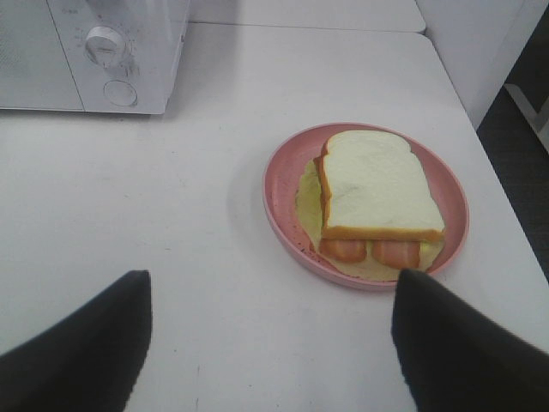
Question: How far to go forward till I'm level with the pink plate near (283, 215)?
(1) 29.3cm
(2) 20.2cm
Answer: 1

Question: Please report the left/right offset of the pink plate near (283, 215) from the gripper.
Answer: Right by 1.6cm.

